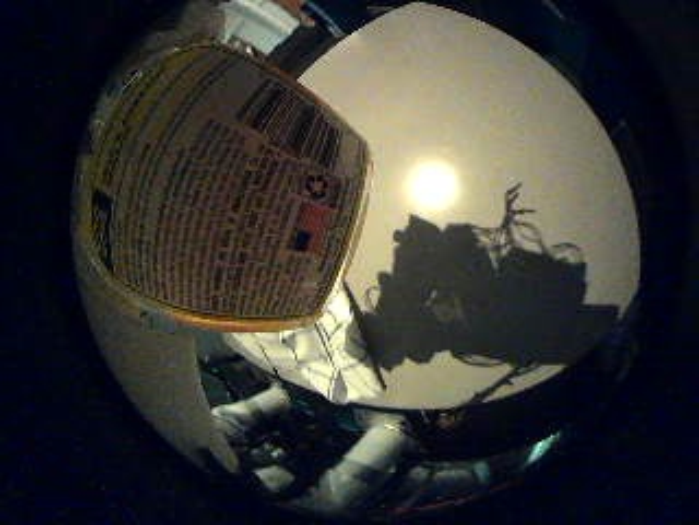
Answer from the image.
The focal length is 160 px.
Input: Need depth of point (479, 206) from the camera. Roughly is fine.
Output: 6 inches.
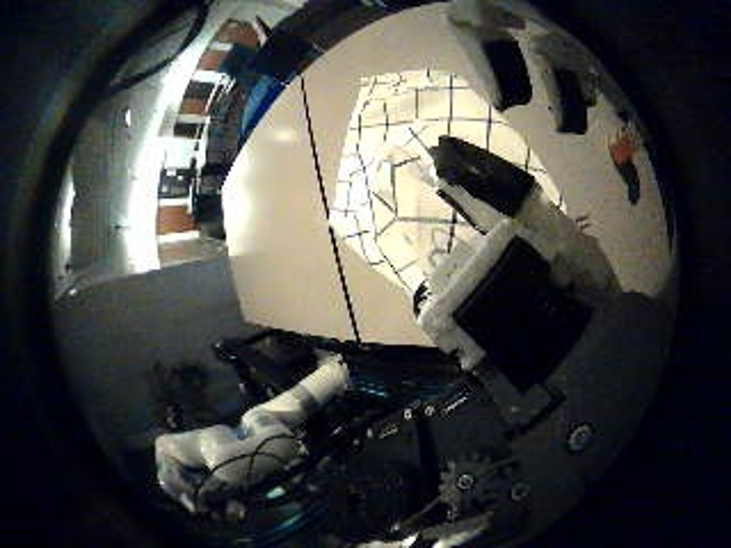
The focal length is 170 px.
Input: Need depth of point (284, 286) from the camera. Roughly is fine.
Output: 20 inches.
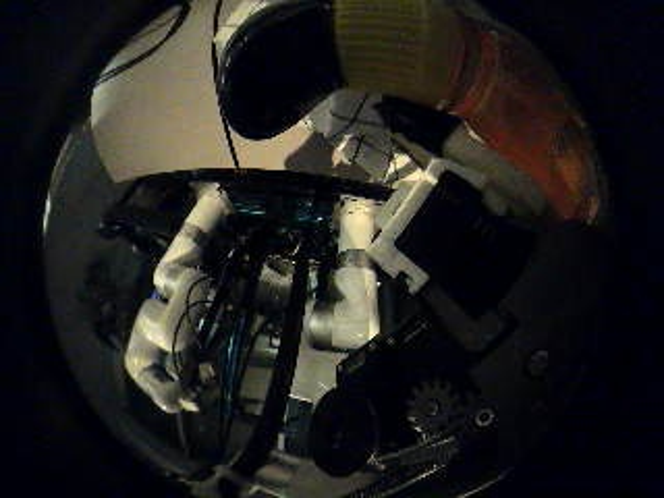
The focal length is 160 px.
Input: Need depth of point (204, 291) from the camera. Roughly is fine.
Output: 12 inches.
